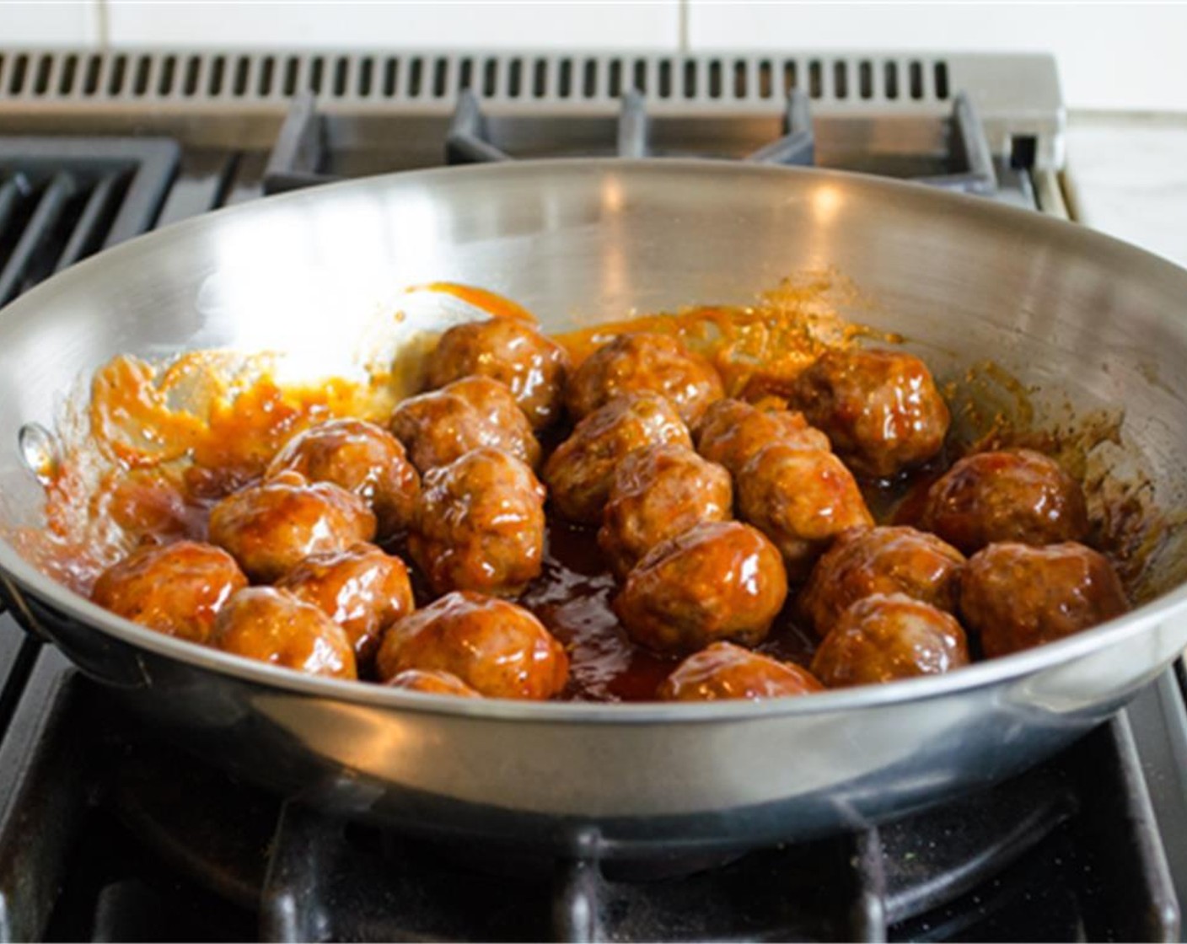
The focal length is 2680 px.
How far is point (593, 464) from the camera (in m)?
0.733
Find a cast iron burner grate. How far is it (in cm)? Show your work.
Position in the image: (631, 142)
Endpoints: (276, 142), (988, 142)
Size in pixels = 988 − 276 = 712 px
Real size ≈ 23.9 cm
Distance = focal length × real size / size in pixels = 2680 × 23.9 / 712 = 90.0 cm
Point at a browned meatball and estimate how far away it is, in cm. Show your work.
Position in the image: (479, 647)
Endpoints: (389, 630), (566, 664)
Size in pixels = √((566 − 389)² + (664 − 630)²) = 180 px
Real size ≈ 4.2 cm
Distance = focal length × real size / size in pixels = 2680 × 4.2 / 180 = 62.5 cm
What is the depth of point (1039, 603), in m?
0.633
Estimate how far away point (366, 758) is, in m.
0.548
